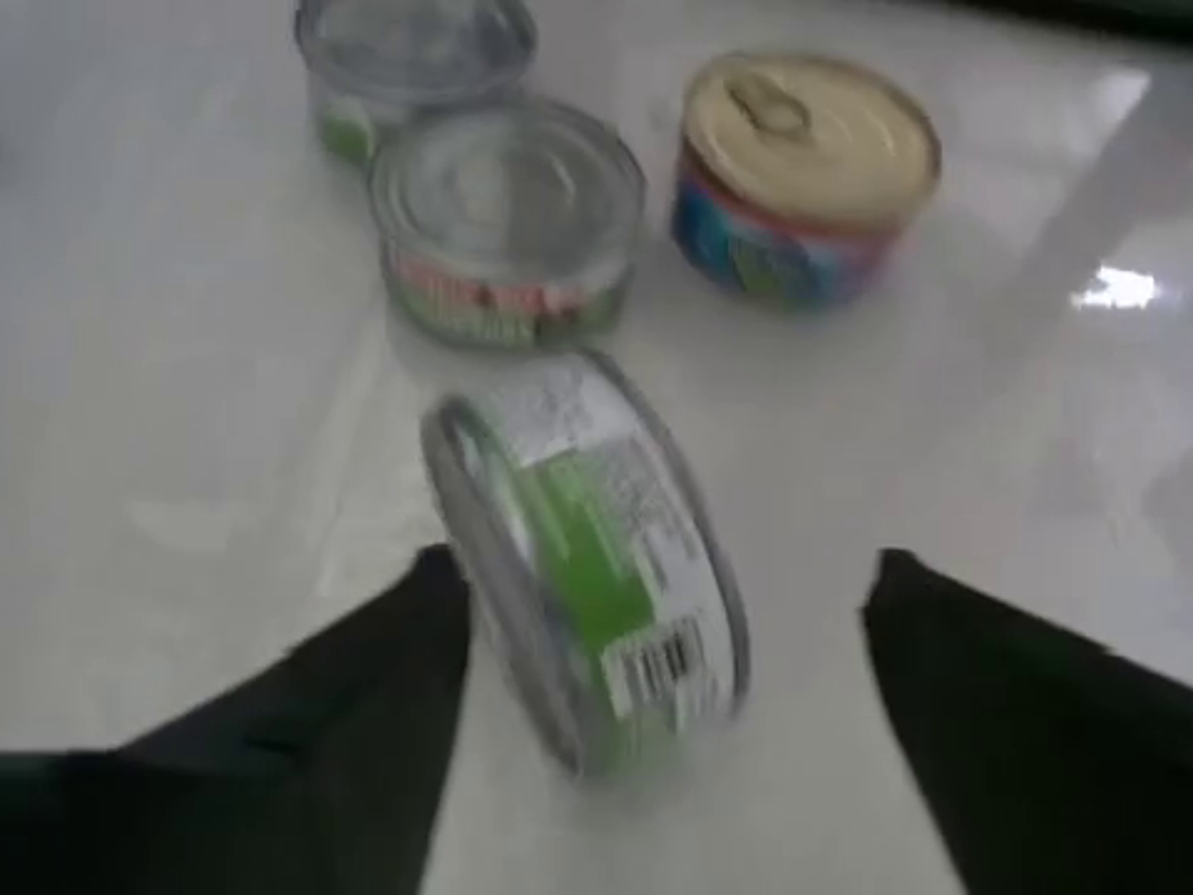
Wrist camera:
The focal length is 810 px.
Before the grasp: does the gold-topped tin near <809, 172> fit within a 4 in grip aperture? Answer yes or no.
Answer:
Yes.
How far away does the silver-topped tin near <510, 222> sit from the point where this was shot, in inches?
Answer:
Approx. 9.4 in.
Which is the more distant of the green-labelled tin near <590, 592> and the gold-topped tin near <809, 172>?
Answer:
The gold-topped tin.
